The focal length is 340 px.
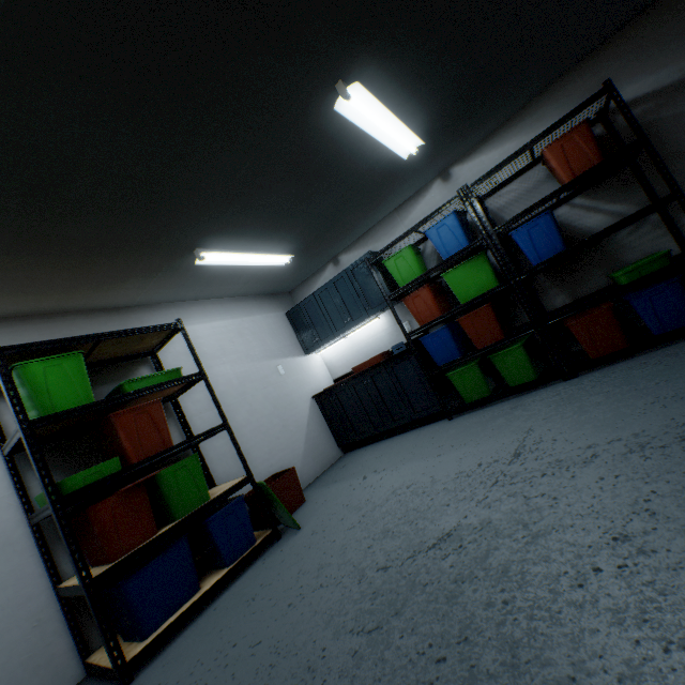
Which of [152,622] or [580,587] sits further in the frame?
[152,622]

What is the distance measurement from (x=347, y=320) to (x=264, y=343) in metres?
1.11

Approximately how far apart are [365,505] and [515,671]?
1671 mm

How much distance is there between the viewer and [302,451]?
13.5ft

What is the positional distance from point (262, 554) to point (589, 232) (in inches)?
158

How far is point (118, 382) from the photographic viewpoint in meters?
2.96

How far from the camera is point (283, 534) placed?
110 inches

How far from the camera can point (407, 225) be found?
4.14 meters

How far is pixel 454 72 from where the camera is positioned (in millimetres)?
2406

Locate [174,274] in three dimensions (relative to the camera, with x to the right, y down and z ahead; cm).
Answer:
(-155, -63, 317)

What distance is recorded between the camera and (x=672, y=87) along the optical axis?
2797 mm

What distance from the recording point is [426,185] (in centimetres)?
395

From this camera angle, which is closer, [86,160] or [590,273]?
[86,160]

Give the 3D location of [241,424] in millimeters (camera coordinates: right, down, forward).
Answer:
(-1084, 878, 3672)

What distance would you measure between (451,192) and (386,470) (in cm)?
303

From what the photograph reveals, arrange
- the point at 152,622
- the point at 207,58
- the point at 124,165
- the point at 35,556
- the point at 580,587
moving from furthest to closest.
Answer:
the point at 35,556 → the point at 152,622 → the point at 124,165 → the point at 207,58 → the point at 580,587

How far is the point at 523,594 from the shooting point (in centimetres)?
114

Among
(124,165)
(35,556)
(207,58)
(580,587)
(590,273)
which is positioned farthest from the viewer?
(590,273)

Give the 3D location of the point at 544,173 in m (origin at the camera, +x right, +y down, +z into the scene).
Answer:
(1.97, -1.65, 3.35)

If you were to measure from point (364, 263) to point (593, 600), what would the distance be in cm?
366

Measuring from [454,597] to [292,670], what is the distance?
2.25 ft

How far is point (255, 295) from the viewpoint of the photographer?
470 centimetres

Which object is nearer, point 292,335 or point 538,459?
point 538,459
